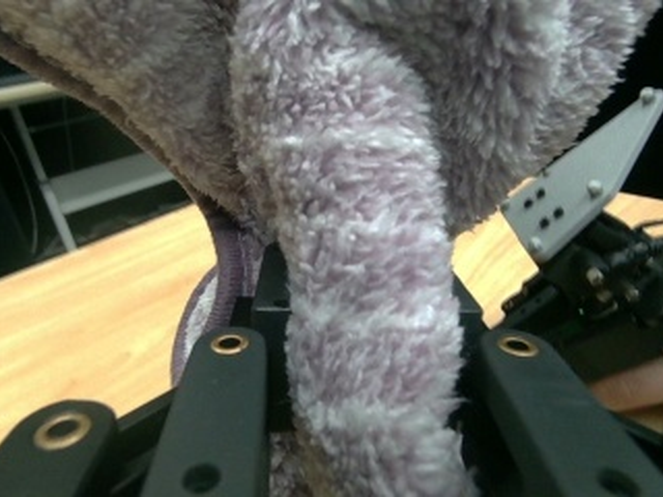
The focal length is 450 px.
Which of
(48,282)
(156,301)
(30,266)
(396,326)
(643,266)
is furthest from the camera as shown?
(30,266)

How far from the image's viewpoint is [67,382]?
322 mm

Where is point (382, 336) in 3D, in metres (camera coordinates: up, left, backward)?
(-0.014, -0.008, -0.070)

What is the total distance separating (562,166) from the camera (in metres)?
0.216

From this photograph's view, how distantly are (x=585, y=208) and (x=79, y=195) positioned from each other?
184.6cm

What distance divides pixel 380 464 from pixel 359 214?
0.038m

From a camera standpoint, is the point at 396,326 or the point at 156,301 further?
the point at 156,301

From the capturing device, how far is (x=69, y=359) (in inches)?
13.56

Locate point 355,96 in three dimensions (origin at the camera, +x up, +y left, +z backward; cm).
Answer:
(2.5, -0.4, -7.3)

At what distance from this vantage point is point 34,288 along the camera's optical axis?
444 millimetres

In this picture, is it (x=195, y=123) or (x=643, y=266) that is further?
(x=643, y=266)

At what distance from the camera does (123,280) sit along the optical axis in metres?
0.445

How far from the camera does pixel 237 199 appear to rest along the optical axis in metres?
0.107

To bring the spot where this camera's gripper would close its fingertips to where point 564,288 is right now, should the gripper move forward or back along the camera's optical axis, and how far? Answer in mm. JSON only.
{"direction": "forward", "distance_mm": 106}

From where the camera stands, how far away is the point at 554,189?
0.697 feet

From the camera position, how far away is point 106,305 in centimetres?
40.7

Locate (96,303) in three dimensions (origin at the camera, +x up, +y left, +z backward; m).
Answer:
(-0.052, 0.224, -0.411)

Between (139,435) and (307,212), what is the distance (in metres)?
0.043

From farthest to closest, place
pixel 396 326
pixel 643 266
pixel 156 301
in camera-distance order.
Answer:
pixel 156 301, pixel 643 266, pixel 396 326

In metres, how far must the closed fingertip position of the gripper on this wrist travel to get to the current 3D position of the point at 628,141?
0.158

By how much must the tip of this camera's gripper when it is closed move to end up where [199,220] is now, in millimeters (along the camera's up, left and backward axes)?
(42, 171, -448)

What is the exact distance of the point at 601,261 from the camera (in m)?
0.202

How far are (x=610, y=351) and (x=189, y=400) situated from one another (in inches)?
8.82

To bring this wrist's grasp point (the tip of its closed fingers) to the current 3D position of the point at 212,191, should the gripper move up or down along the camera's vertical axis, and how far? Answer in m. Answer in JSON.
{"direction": "up", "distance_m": 0.020}

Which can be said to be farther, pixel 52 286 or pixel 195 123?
pixel 52 286

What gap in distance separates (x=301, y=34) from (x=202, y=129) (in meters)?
0.032

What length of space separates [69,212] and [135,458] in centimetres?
192.0
